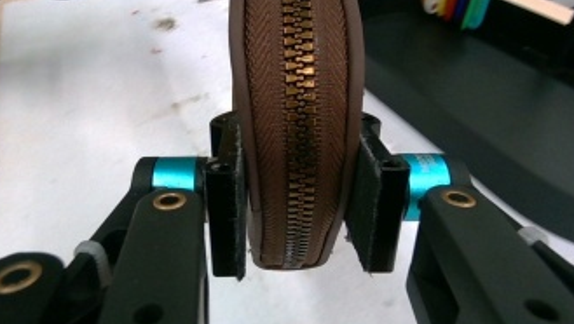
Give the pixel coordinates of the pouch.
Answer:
[293,101]

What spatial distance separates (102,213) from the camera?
223 millimetres

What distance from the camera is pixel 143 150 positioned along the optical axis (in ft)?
0.858

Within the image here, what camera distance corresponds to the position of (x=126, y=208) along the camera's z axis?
79mm

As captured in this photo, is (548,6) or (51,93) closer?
(51,93)

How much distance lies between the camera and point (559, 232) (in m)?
0.210

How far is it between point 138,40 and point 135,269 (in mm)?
366

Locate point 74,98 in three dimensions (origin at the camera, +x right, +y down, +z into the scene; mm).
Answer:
(-178, -53, 305)

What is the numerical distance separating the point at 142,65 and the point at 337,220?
0.961 ft

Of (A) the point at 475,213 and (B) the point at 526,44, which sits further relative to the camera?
(B) the point at 526,44

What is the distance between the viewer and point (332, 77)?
0.293 feet

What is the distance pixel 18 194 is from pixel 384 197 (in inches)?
9.71

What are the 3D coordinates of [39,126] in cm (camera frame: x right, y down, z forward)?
(-19.3, -2.8, 28.1)

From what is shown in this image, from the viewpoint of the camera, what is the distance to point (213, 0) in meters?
0.429

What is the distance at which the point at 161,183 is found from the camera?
8.5cm

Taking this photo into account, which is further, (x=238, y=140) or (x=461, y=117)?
(x=461, y=117)

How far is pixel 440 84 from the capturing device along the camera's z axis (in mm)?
308

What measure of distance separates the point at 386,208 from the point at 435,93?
0.239 m
